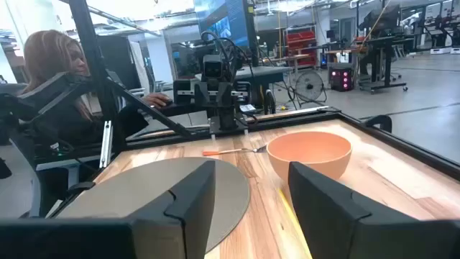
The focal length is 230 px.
| gripper advance to level with the bowl at pixel (317, 148) | 0.344 metres |
| lateral move to align with the bowl at pixel (317, 148) | 0.165 metres right |
